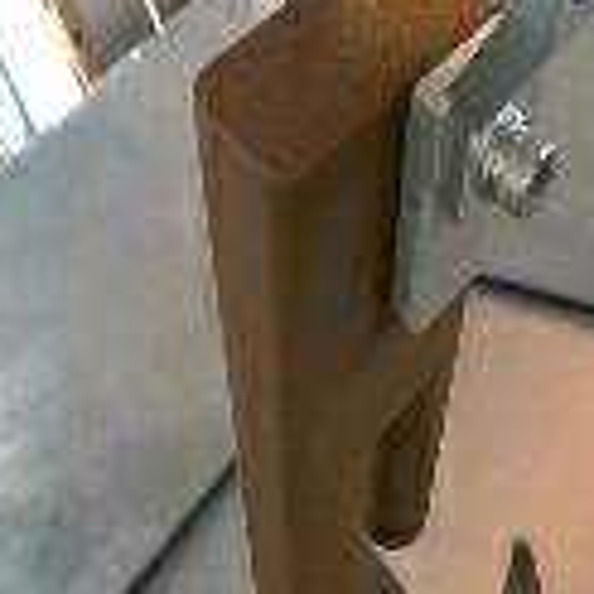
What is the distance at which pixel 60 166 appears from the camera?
1.618ft

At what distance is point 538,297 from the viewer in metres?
0.45

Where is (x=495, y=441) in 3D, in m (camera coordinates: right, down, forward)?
(0.104, 0.057, 0.390)

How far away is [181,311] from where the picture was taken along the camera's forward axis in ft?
1.57

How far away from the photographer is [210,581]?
0.41 m

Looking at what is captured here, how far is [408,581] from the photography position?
0.35 metres

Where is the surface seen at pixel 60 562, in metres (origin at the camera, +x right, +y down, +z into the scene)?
(-0.129, 0.109, 0.409)

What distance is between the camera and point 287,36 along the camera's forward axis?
0.13 metres

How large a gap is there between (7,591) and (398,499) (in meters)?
0.27

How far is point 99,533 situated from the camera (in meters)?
0.42

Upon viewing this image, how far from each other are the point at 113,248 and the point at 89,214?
0.02m

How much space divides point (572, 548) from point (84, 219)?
12.73 inches

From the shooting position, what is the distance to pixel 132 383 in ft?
1.49

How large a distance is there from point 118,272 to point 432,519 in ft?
0.74

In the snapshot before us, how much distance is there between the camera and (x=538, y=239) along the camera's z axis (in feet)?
1.48

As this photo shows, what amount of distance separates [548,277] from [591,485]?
120mm

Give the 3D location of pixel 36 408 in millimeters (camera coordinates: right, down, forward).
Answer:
(-149, 48, 436)
